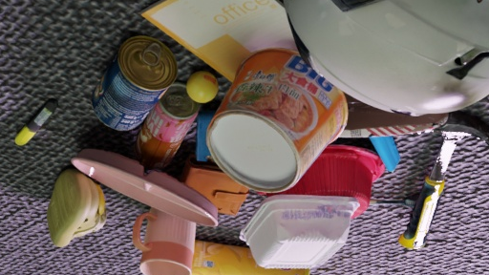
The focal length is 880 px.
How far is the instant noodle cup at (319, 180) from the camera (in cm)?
124.8
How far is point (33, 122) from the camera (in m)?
1.220
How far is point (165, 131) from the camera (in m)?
1.143
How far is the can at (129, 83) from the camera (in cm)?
107.9
